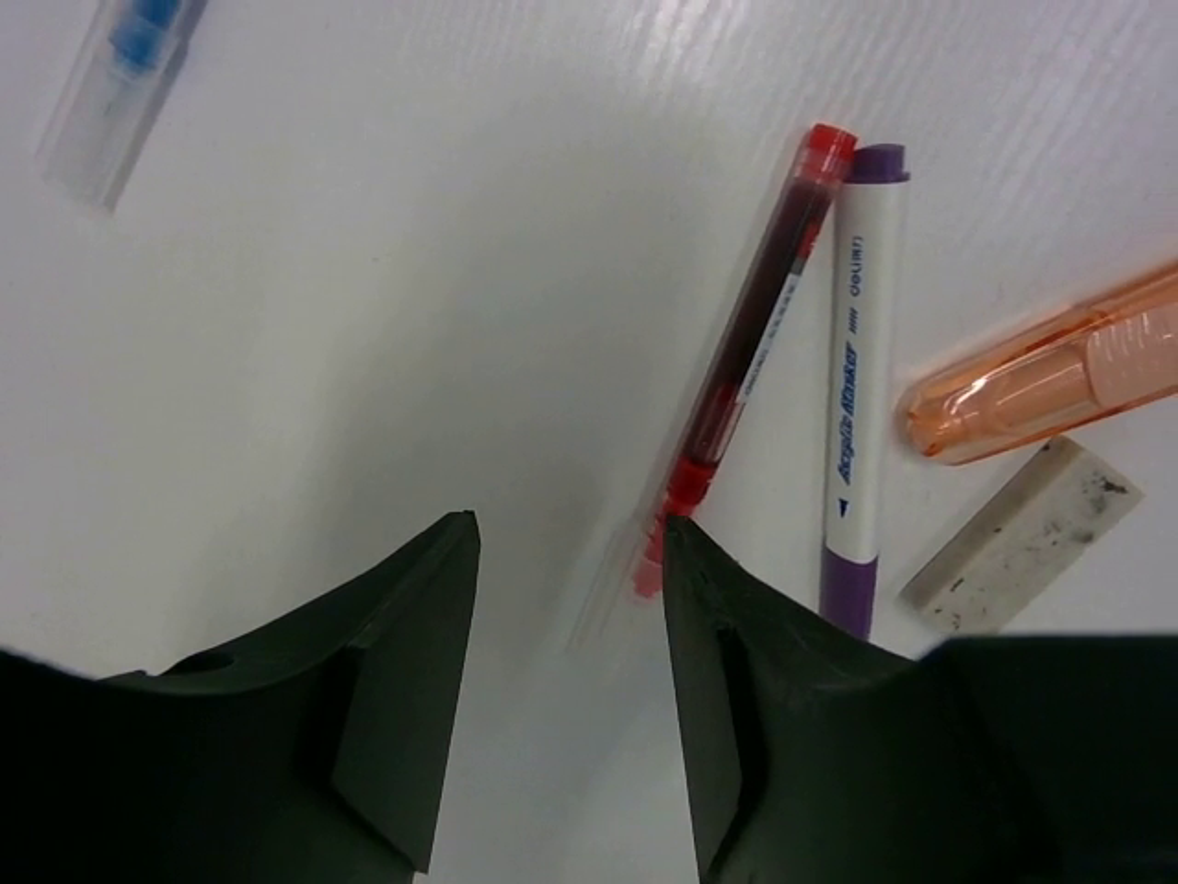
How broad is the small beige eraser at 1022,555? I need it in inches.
Looks like 1.0 inches.
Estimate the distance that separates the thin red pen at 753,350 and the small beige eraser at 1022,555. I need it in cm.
Roughly 8.4 centimetres in a straight line.
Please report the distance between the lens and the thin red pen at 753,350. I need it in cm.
The camera is 15.6 centimetres from the thin red pen at 753,350.
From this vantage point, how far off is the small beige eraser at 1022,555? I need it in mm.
Approximately 171 millimetres.
